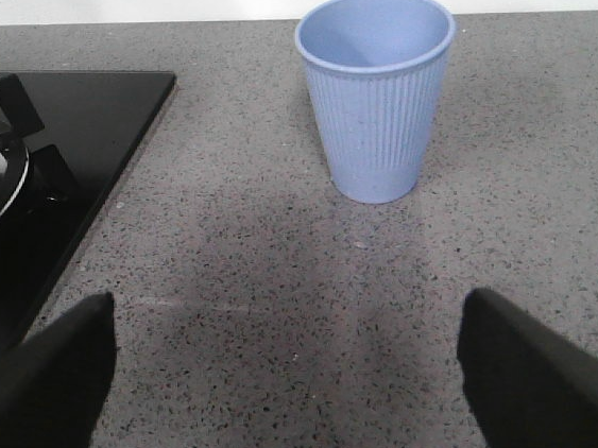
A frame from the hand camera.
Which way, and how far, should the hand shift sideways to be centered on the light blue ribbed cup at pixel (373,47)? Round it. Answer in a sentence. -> It comes to 5 centimetres right.
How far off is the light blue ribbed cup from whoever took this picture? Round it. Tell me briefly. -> Looks like 31 centimetres.
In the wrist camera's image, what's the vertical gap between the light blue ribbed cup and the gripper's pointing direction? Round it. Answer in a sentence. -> It's 4 centimetres up.
